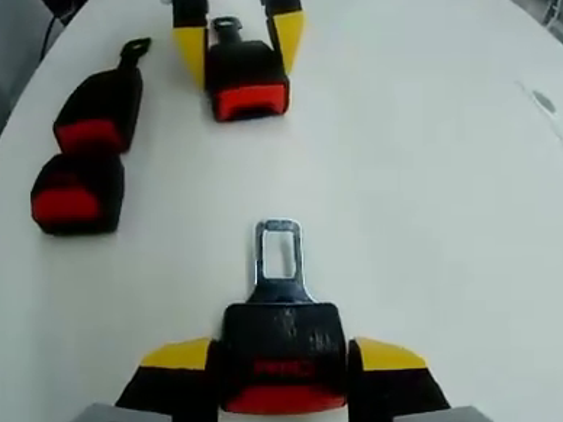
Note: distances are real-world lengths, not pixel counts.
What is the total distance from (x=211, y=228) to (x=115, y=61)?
0.709ft

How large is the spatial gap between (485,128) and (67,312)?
361mm

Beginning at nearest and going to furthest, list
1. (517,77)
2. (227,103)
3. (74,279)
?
1. (74,279)
2. (227,103)
3. (517,77)

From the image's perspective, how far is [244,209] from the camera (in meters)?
0.172

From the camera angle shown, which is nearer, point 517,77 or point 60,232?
point 60,232

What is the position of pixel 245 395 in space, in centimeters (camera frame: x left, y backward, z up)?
(1.3, -10.3, -7.1)

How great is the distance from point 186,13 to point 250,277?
168mm

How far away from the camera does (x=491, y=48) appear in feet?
1.150

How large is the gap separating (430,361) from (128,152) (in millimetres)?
222

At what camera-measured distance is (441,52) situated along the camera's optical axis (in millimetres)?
309

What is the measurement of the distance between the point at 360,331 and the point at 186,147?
0.152 m

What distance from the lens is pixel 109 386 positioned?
0.371 ft

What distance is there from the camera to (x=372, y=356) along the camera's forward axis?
3.73 inches

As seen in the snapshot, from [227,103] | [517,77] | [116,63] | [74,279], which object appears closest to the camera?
[74,279]

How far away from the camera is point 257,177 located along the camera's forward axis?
18.5cm

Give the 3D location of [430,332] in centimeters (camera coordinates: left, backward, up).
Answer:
(-8.1, -14.3, -6.5)

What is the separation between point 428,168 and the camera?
20.6 centimetres

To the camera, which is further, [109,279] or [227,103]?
[227,103]

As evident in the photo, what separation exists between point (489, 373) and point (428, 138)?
7.04 inches

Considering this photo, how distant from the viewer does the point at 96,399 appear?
0.354ft

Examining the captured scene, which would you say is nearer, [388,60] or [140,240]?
[140,240]

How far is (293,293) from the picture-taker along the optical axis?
0.139 meters

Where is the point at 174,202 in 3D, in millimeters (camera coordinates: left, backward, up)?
(61, -170, 5)
